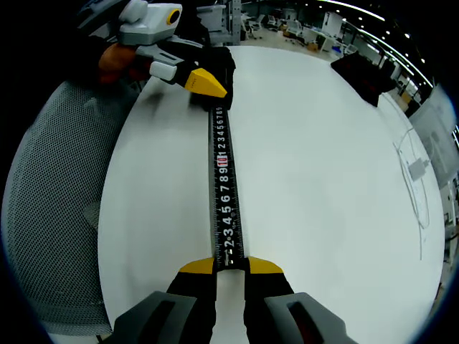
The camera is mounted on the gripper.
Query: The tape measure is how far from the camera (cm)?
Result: 11.8
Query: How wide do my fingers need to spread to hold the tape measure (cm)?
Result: 2.2
